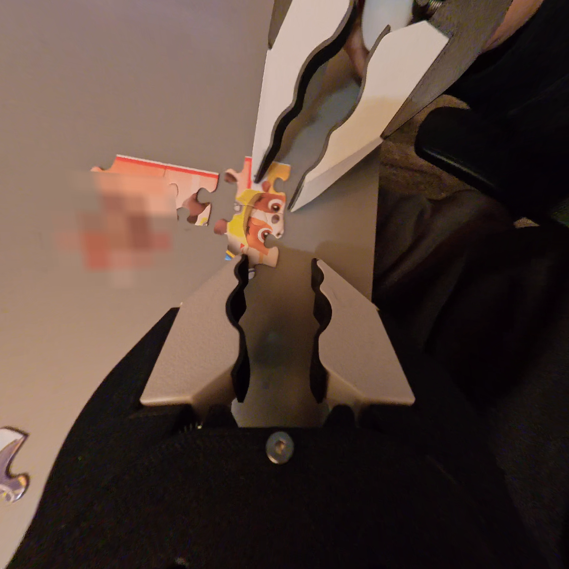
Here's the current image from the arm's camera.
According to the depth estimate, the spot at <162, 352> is 7.5 cm from the camera.
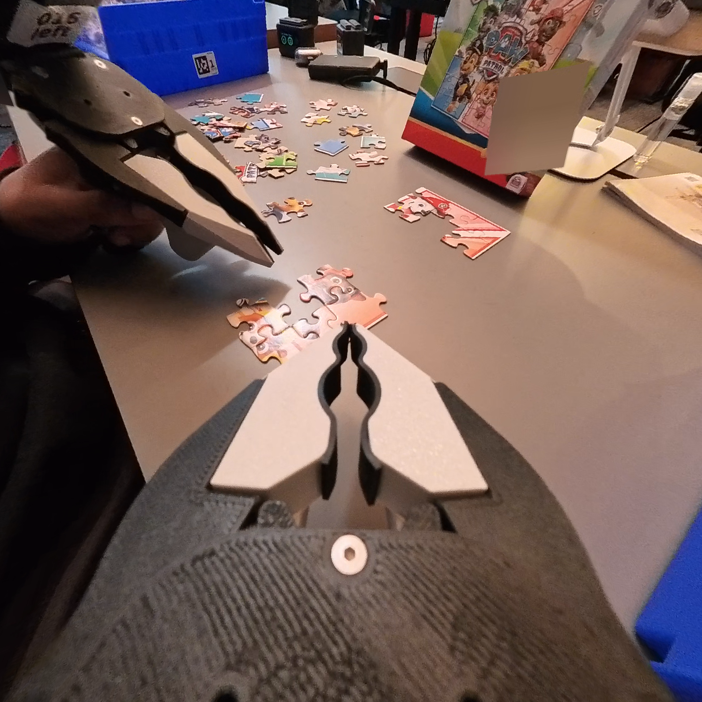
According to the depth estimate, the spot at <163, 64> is 47.4 cm from the camera.
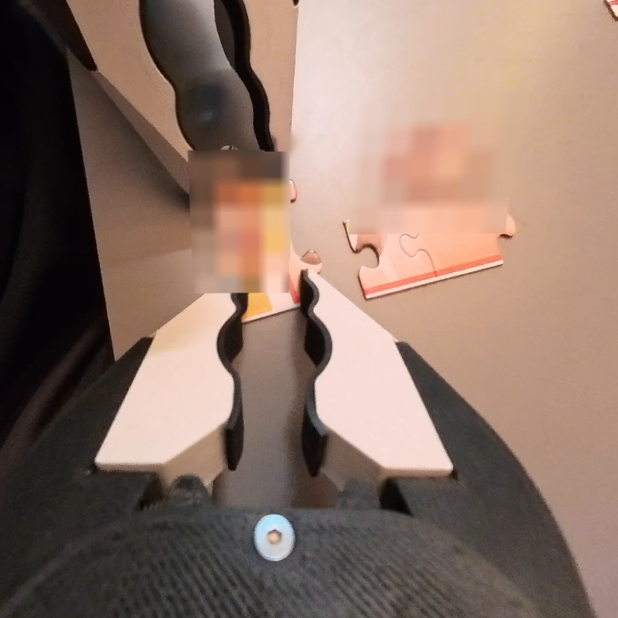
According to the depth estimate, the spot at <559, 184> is 17.7 cm from the camera.
